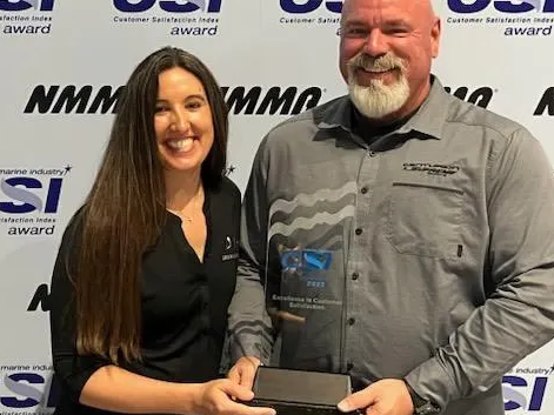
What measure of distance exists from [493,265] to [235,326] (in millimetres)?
505

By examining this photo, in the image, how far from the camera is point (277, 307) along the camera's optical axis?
4.57 ft

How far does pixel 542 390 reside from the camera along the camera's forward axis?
1985mm

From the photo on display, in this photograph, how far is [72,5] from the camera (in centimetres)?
184

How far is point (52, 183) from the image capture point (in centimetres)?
190

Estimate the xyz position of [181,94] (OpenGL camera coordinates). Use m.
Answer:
(-0.18, 0.22, -1.36)

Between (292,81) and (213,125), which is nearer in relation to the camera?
(213,125)

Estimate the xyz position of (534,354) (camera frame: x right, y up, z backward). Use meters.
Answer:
(0.69, -0.40, -1.97)

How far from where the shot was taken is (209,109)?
1408 mm

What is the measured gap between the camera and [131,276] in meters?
1.32

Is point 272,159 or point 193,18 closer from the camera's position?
point 272,159

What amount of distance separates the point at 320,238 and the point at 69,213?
86cm

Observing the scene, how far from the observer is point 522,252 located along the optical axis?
1.28 metres

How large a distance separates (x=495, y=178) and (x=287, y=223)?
39cm

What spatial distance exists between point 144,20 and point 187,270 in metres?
0.79

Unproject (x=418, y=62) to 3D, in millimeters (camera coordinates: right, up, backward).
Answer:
(262, 269, -1339)

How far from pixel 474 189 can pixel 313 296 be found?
35 cm

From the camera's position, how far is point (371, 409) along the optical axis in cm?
124

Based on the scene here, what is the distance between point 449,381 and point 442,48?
0.96 metres

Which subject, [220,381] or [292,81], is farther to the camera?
[292,81]

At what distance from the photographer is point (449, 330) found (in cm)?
133
